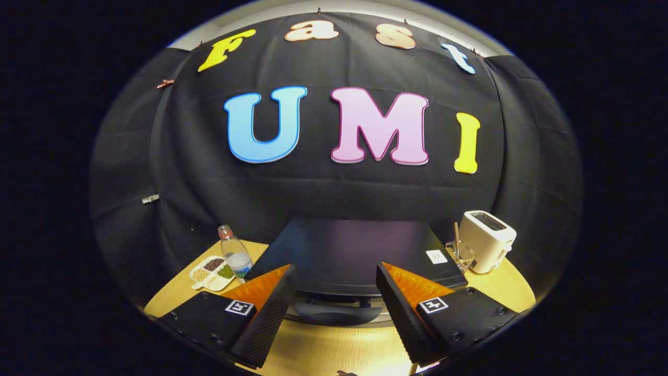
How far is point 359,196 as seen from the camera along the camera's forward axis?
24.67 inches

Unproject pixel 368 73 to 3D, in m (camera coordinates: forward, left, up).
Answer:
(0.479, -0.114, 0.511)

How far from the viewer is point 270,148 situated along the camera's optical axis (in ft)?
1.834

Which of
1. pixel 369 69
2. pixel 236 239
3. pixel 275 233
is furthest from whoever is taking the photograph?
pixel 275 233

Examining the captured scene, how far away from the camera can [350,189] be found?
61.8cm

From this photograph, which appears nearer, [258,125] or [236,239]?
[236,239]

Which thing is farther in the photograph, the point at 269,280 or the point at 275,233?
the point at 275,233

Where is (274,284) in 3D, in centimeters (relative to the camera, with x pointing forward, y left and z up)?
(9.8, 4.7, -7.9)

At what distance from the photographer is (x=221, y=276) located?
378 mm

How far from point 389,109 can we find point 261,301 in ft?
2.173

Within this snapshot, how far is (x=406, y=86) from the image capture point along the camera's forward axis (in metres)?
0.495

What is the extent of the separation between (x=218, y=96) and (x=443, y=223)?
4.043ft

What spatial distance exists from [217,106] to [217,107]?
0.44 inches

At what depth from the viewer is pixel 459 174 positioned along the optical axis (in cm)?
61.1

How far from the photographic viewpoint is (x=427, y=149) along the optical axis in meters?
0.578

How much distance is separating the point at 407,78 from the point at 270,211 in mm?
845

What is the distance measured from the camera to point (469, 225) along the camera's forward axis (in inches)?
18.25

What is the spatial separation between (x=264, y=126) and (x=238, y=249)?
0.481 metres

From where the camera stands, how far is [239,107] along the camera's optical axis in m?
0.496

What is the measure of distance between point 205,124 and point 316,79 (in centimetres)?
51.9

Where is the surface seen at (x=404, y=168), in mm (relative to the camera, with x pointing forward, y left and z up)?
(599, -247, 97)

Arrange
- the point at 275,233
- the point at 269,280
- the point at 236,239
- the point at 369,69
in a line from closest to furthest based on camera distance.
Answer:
the point at 269,280, the point at 236,239, the point at 369,69, the point at 275,233

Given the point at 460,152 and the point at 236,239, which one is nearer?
the point at 236,239
